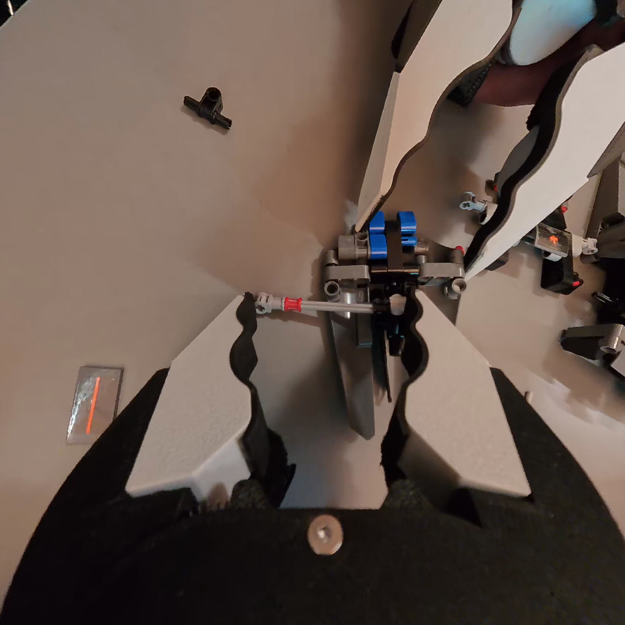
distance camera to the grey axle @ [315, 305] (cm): 15
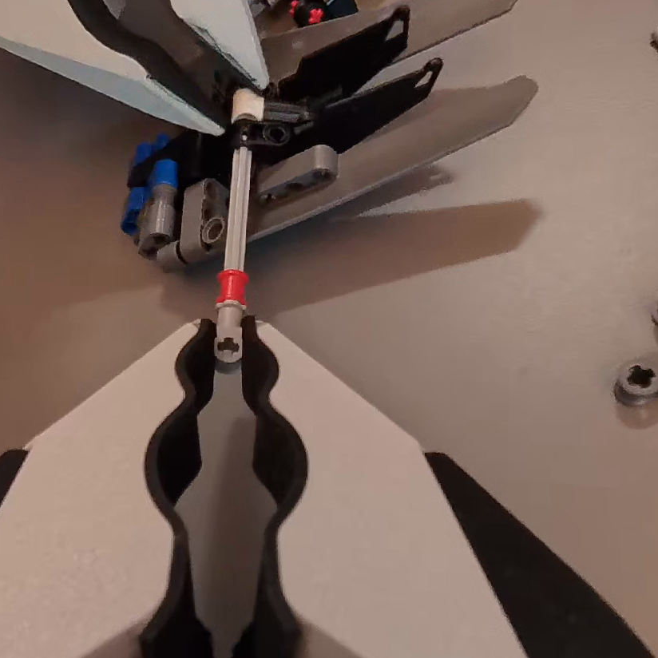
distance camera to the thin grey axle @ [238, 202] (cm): 16
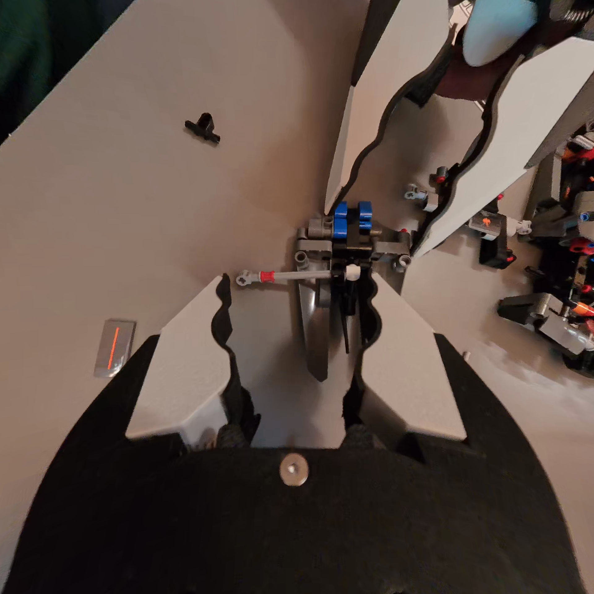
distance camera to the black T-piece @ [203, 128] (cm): 17
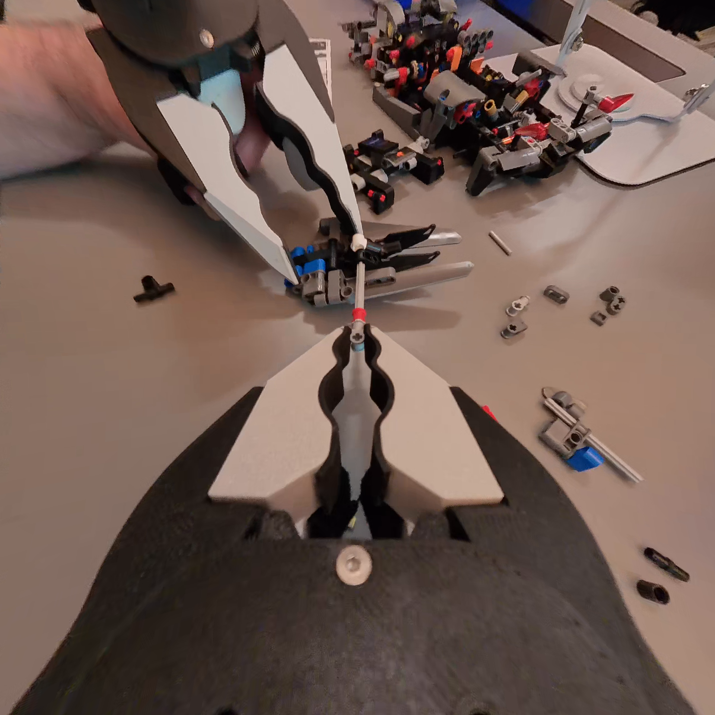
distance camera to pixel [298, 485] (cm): 7
